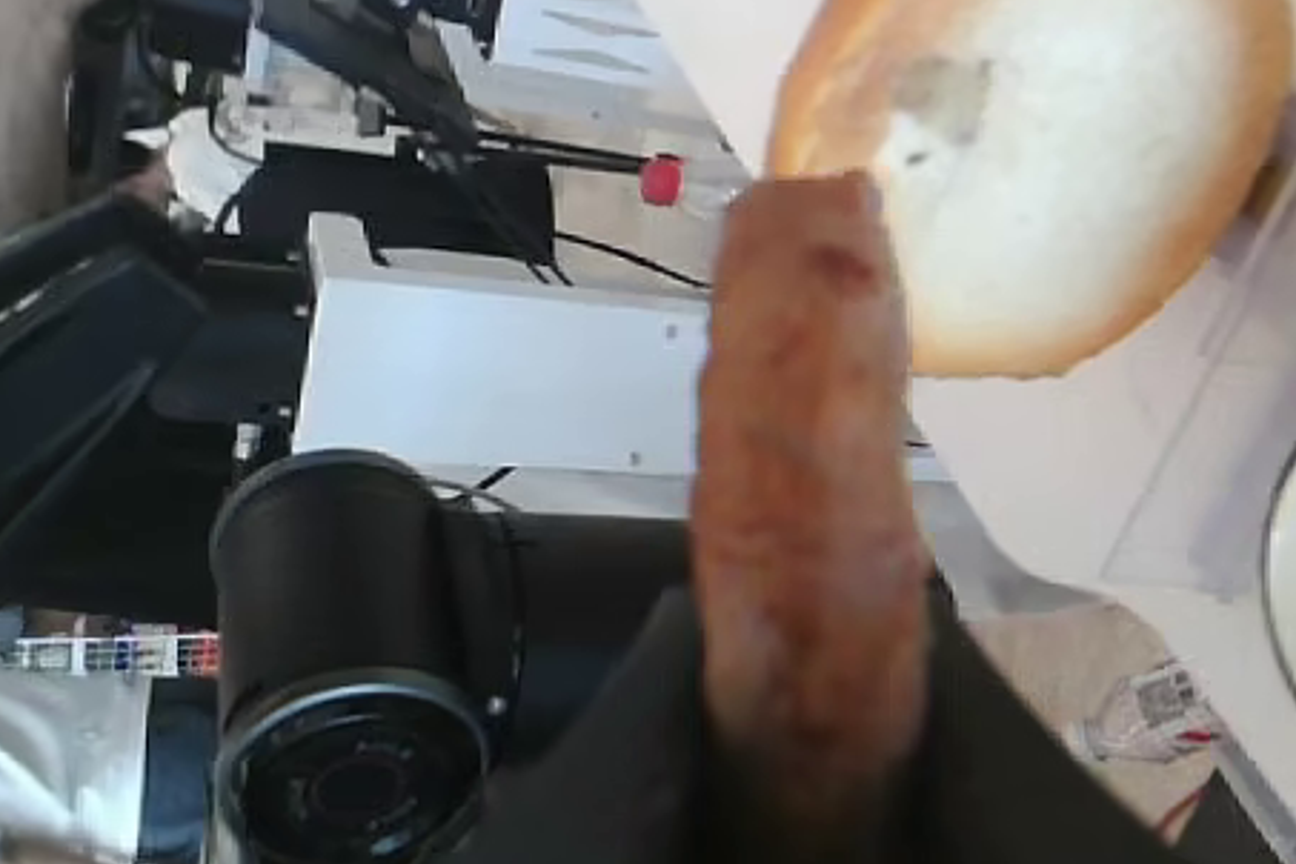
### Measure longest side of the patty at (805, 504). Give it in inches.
2

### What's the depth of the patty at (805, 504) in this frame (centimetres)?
9

